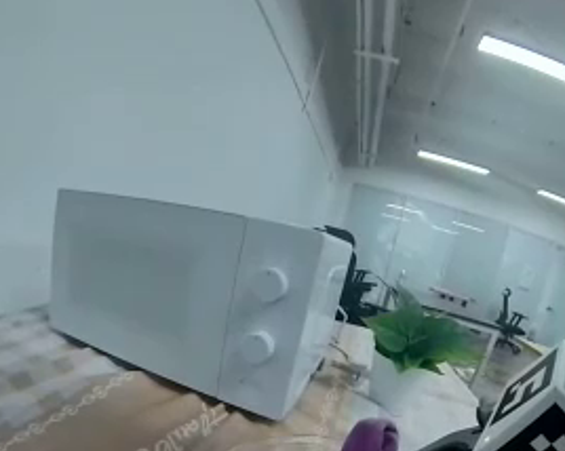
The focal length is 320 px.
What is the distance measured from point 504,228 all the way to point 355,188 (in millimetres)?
2657

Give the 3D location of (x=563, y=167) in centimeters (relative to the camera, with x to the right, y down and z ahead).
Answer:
(438.4, -124.3, 424.4)

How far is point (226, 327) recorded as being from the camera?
0.377 metres

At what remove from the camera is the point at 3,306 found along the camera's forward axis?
0.617 metres

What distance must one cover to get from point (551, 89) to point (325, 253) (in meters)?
4.535

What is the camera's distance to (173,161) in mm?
1267

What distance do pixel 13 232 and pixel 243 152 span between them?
53.97 inches

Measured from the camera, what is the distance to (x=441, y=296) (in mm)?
4879

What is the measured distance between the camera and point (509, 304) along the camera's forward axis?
4.577m

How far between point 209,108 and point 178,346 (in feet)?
4.121

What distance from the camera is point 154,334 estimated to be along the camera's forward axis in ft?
1.355

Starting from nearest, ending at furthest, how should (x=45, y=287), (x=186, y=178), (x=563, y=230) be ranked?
(x=45, y=287), (x=186, y=178), (x=563, y=230)

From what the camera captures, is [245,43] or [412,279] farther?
[412,279]

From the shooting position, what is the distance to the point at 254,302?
368 mm

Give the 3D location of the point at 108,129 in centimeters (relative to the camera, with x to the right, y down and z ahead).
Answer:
(-50.0, -30.2, 91.1)

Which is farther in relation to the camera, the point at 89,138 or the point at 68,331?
the point at 89,138

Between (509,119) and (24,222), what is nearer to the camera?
(24,222)

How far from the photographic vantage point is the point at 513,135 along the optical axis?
437.0 centimetres

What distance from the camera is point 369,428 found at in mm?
246

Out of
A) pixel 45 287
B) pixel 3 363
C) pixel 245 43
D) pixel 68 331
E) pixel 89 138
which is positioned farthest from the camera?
pixel 245 43

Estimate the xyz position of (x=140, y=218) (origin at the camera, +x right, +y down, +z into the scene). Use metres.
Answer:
(-0.194, -0.017, 0.432)

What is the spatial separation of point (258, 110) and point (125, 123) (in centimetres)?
109.2

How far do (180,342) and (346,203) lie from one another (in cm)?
550.8
